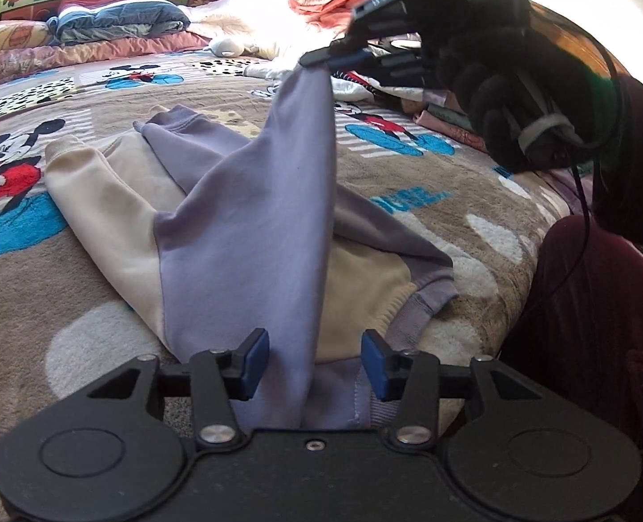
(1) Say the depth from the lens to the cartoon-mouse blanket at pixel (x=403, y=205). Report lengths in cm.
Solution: Depth: 33.9 cm.
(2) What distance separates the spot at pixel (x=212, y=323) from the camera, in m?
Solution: It's about 0.160 m away.
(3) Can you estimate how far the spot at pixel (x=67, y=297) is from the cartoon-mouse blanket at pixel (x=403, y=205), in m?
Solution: My estimate is 0.312 m.
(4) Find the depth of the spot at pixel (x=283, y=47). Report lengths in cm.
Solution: The depth is 97.0 cm.
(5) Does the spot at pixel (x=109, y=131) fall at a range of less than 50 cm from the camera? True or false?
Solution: True.
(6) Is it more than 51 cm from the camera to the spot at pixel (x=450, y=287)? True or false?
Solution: False.
